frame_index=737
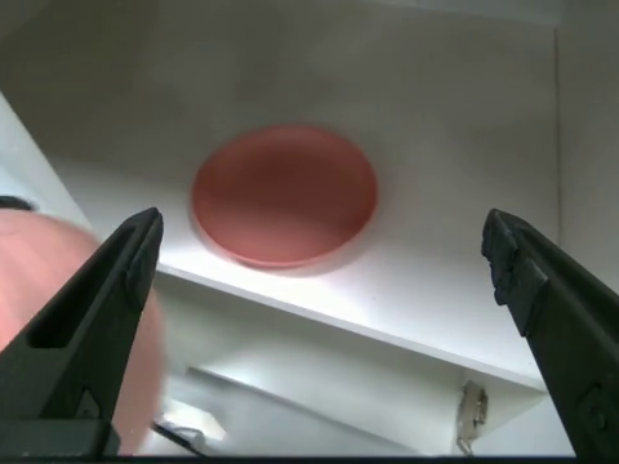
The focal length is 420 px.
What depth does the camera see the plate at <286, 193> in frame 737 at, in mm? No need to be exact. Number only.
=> 369
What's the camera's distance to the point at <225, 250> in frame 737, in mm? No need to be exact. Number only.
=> 343
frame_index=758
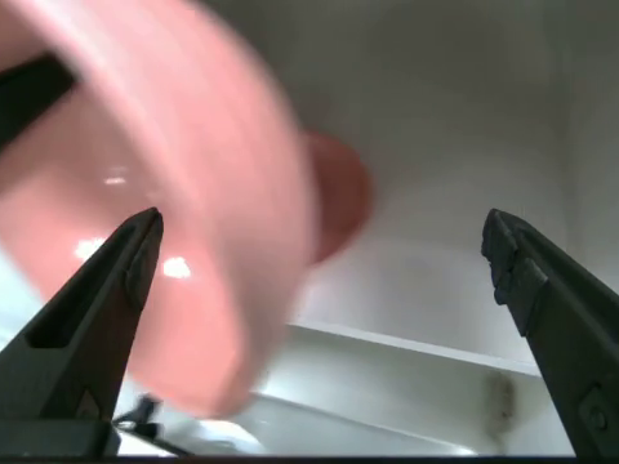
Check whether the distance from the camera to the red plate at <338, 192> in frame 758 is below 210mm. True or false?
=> False.
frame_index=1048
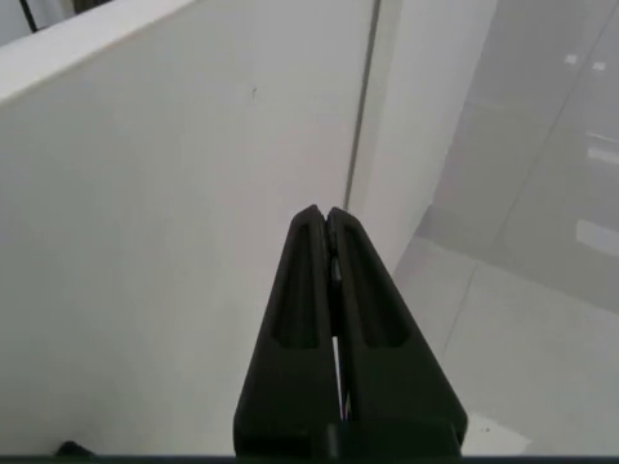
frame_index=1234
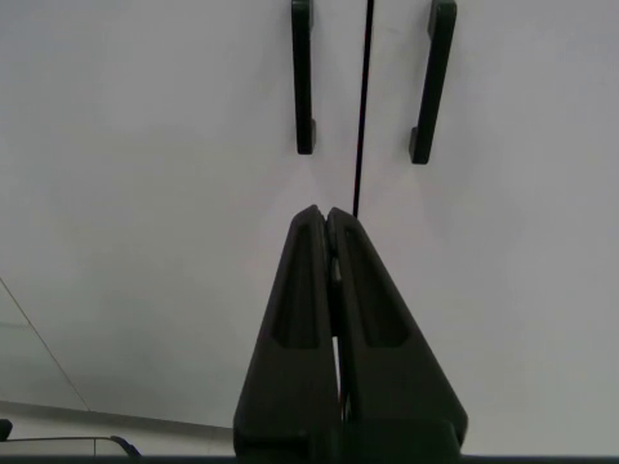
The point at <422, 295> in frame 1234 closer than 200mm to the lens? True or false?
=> False.
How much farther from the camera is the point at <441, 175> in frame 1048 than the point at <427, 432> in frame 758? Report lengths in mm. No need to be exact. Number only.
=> 520
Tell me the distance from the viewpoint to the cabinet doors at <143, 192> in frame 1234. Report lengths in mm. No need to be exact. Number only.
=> 340
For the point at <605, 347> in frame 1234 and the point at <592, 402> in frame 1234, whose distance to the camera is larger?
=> point at <592, 402> in frame 1234
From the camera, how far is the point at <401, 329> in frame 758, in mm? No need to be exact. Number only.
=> 299
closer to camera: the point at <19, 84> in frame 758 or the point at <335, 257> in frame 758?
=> point at <19, 84> in frame 758
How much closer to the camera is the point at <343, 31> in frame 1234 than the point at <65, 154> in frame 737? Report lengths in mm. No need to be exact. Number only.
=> 175
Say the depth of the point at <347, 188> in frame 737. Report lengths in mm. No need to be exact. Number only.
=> 366
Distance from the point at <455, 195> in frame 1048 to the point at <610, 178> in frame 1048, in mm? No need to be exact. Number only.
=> 310
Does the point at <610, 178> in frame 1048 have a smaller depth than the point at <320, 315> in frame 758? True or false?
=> False.
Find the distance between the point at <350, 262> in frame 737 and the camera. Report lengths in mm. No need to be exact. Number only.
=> 344
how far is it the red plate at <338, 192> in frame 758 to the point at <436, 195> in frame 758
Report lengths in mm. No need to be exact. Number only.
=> 81
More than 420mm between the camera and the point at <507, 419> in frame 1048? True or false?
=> True.
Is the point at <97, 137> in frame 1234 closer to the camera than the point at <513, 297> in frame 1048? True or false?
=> True.
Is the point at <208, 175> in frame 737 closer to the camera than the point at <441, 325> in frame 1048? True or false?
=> True.
